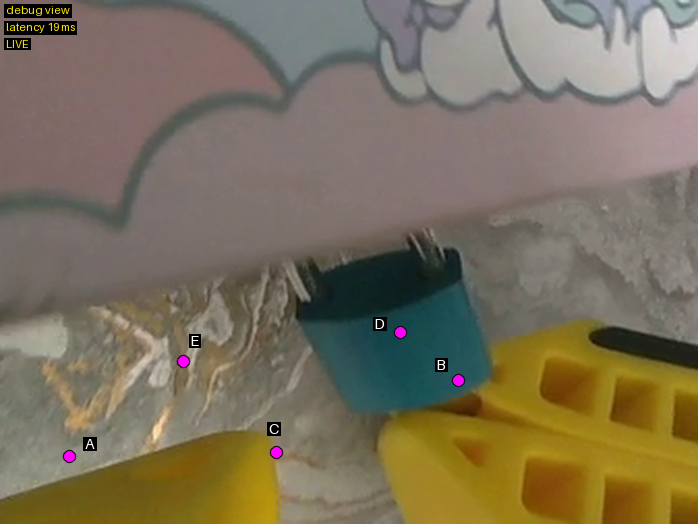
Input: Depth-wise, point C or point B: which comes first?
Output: point B
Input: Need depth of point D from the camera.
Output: around 117 millimetres
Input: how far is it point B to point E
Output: around 46 millimetres
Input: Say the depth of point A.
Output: around 132 millimetres
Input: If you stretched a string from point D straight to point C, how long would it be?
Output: around 52 millimetres
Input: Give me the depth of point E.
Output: around 142 millimetres
